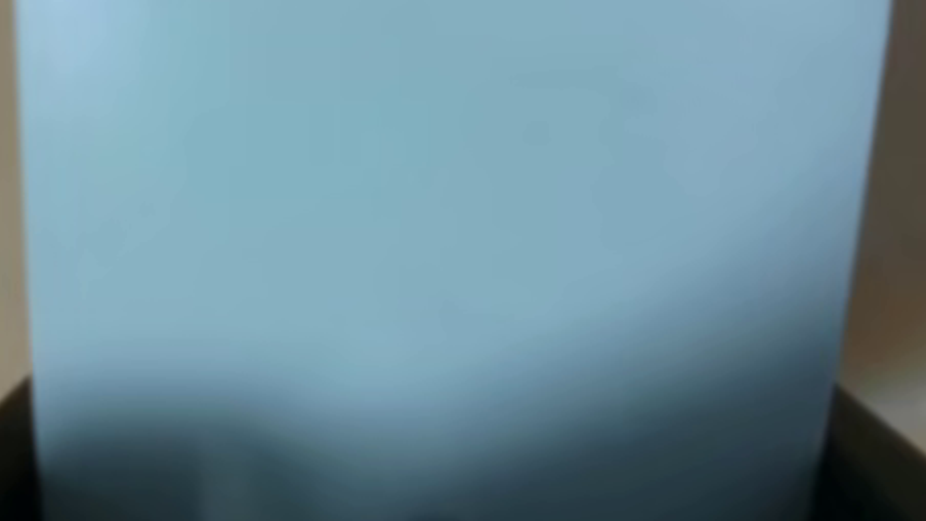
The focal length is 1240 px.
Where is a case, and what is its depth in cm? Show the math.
Pixel: (441, 154)
Edges: (25, 193), (863, 193)
Size in pixels = 863 - 25 = 838 px
True size ≈ 5.7 cm
Depth = focal length · true size / size in pixels = 1240 · 5.7 / 838 = 8.4 cm
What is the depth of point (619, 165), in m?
0.08
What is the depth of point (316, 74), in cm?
8.3
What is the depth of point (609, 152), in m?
0.08
